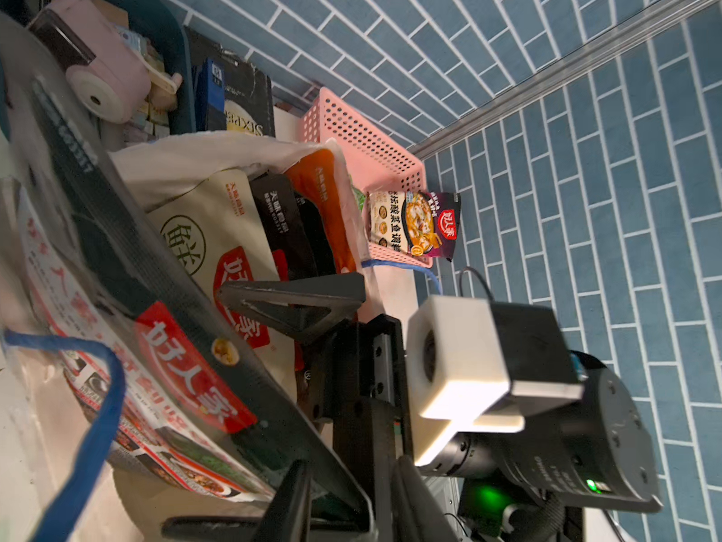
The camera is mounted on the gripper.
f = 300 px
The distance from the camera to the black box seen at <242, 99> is 496 millimetres.
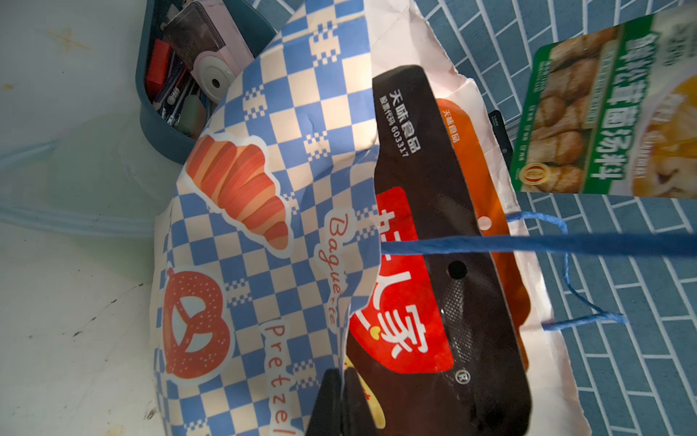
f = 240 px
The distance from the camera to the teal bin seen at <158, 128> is 233 millimetres.
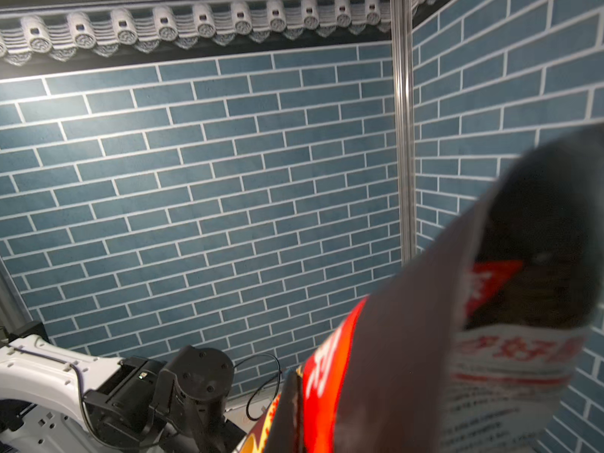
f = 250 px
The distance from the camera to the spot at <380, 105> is 689 millimetres.
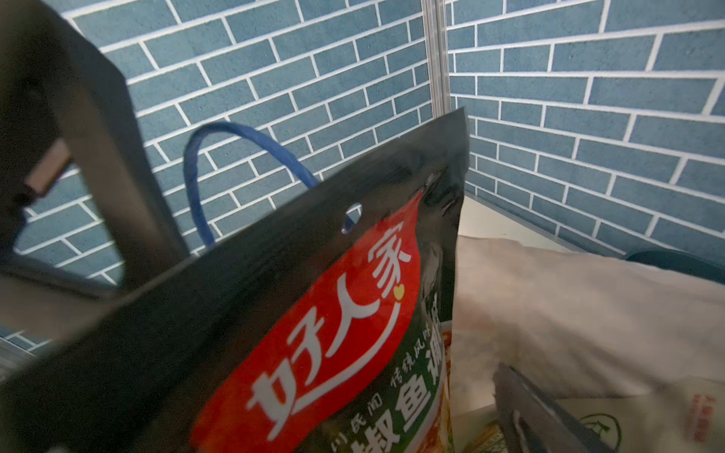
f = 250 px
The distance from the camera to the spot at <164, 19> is 373 millimetres.
